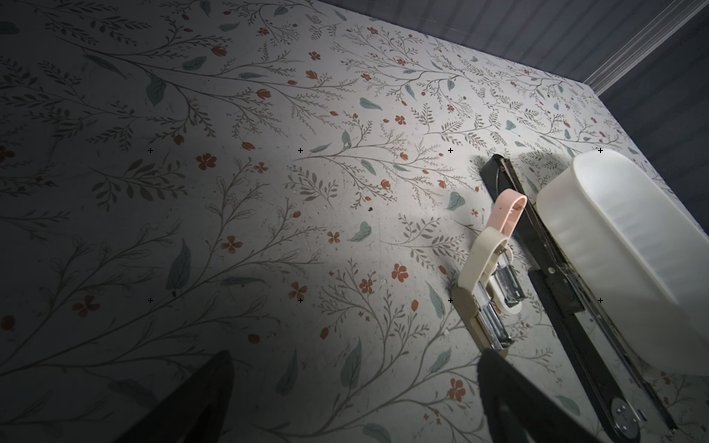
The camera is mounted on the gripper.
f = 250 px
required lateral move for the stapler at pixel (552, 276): right
